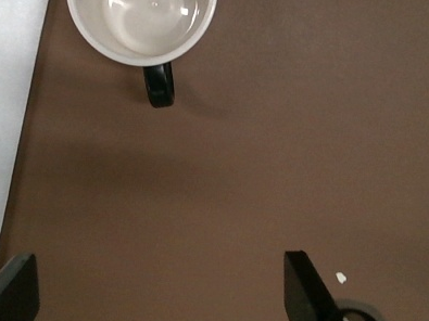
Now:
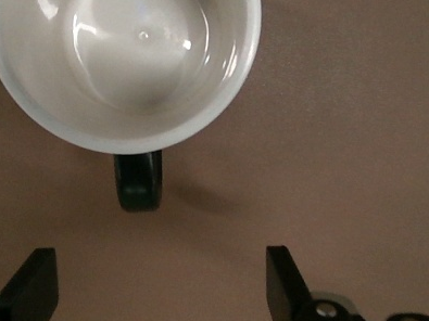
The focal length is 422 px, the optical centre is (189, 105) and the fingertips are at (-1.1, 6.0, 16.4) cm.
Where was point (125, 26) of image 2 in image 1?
out of view
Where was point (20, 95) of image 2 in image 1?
[85, 32]
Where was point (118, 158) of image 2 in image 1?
[145, 71]
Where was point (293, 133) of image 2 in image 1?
[260, 60]
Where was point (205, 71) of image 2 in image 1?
[196, 23]
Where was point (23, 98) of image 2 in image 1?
[86, 33]
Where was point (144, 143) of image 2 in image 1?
[159, 57]
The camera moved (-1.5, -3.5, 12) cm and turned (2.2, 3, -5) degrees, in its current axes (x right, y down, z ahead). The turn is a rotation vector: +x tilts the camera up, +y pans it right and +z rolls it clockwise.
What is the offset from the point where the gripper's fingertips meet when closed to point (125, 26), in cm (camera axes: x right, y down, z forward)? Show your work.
In image 1: out of view, so can't triangulate
Depth by eye ≈ 22.6 cm
Right of the camera = (x - centre x) * depth / focal length = (125 - 189) * 22.6 / 422 = -3.4 cm
Down from the camera = (y - centre y) * depth / focal length = (26 - 105) * 22.6 / 422 = -4.2 cm
Offset = (right, down, depth) - fingertips = (-3.4, -4.2, 22.6) - (-1.1, 6.0, 16.4) = (-2.3, -10.2, 6.2) cm
Between the fingers? no
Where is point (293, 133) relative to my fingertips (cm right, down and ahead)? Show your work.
In image 1: (260, 60)
Lens distortion: small
With the camera's turn undone = (260, 60) rotated by (-2.2, -3, 5) degrees = (240, 82)
Parallax in x = 240 - 293 = -53 px
Pixels from centre = 240 - 189 = 51 px
Depth = (focal length * move right - pixels from centre * move ahead) / parallax = (422 * (-1.5) - 51 * 12) / (-53) = (-633 - 612) / (-53) = -1245 / (-53) = 23.5 cm
Right of the camera = (x - centre x) * depth / focal length = (293 - 189) * 23.5 / 422 = 5.8 cm
Down from the camera = (y - centre y) * depth / focal length = (133 - 105) * 23.5 / 422 = 1.6 cm
Offset = (right, down, depth) - fingertips = (5.8, 1.6, 23.5) - (-1.1, 6.0, 16.4) = (6.9, -4.4, 7.1) cm
Between the fingers? no
